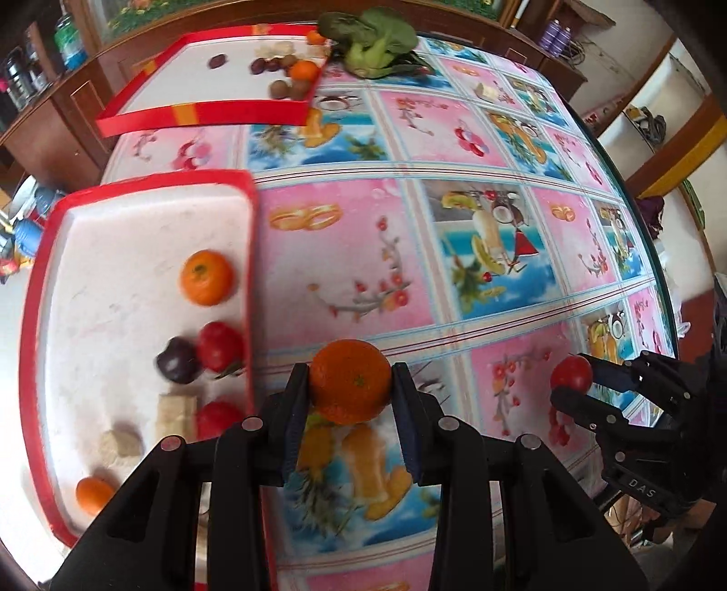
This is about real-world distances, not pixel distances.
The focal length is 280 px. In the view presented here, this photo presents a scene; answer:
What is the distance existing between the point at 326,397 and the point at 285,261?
0.373ft

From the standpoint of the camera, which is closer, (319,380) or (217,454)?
(217,454)

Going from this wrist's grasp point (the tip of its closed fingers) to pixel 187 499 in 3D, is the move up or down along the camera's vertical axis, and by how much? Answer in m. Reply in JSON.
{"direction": "down", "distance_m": 0.020}

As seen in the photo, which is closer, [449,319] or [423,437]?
[423,437]

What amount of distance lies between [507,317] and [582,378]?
3.22 inches

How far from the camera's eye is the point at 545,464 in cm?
5.3

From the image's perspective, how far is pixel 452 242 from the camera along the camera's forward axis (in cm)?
21.0

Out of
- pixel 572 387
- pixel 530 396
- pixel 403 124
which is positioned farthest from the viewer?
pixel 403 124

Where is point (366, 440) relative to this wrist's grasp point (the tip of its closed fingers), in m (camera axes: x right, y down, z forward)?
(0.011, 0.055, 0.030)

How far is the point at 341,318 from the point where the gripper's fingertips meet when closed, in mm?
56

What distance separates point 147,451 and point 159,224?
16.5 centimetres

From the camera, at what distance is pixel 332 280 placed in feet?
0.619

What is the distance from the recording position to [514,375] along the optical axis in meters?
0.183

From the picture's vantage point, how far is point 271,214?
0.198 meters

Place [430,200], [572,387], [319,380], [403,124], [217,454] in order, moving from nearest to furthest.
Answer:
[217,454] → [319,380] → [572,387] → [430,200] → [403,124]

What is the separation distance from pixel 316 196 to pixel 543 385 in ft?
0.791

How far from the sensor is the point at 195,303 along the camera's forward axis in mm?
153

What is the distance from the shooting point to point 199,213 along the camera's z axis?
18.5 cm

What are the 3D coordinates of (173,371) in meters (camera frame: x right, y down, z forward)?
(-0.101, 0.042, 0.133)

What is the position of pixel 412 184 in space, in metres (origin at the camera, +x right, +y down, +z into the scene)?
(0.054, -0.097, 0.221)

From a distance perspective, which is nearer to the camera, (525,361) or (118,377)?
(118,377)

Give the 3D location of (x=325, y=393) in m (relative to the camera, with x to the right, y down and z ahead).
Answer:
(-0.009, 0.036, 0.101)

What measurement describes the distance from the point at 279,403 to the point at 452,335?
13.8 cm

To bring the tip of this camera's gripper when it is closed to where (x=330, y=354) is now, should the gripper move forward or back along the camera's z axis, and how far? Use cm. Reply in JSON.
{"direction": "back", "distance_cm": 2.3}

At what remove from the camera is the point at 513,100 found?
0.319 meters

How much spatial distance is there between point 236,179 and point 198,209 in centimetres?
4.0

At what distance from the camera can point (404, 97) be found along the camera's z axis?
0.266m
